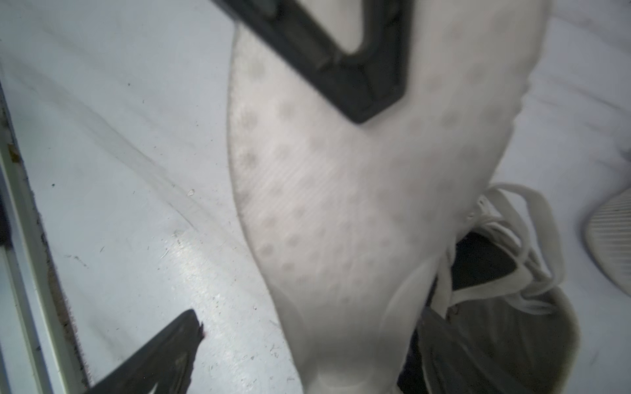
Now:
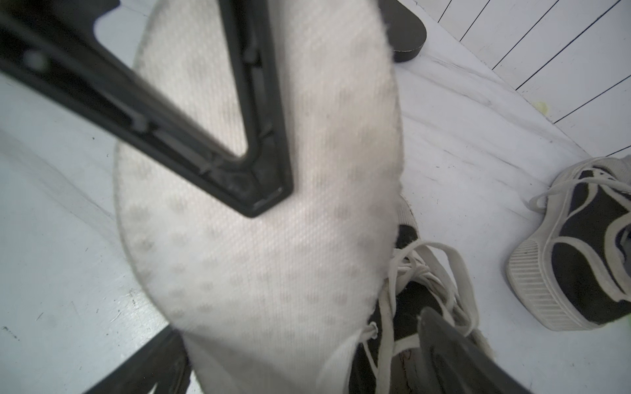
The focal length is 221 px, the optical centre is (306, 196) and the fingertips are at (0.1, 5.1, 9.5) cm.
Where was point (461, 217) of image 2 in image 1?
[533, 169]
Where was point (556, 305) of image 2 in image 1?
out of view
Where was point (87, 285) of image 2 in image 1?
[138, 225]
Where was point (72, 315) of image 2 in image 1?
[127, 250]
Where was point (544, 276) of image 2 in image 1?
out of view
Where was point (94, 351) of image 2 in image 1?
[148, 282]
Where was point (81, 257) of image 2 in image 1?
[129, 199]
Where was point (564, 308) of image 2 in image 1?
out of view
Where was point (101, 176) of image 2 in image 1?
[140, 123]
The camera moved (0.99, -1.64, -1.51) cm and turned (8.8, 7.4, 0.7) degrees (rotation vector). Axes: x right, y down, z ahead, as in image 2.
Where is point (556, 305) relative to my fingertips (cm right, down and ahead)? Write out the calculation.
Match in image 1: out of view, so can't triangulate
Estimated depth ~ 20.8 cm
Right of the camera ~ 23.6 cm
Down from the camera ~ 9.6 cm
From the fingertips = (right, down, depth) - fingertips = (23.6, 9.6, 20.8) - (0.1, 5.1, 9.5) = (23.5, 4.5, 11.3) cm
Would closing now pinch that exact spot? no
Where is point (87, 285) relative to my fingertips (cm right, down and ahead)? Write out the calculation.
Match in image 1: (138, 225)
Lens distortion: small, but non-square pixels can throw off triangulation
Estimated depth ~ 19.7 cm
Right of the camera ~ -19.5 cm
Down from the camera ~ 7.5 cm
From the fingertips = (right, down, depth) - fingertips = (-19.5, 7.5, 19.7) - (0.1, 5.1, 9.5) = (-19.6, 2.4, 10.2) cm
Would closing now pinch that exact spot? no
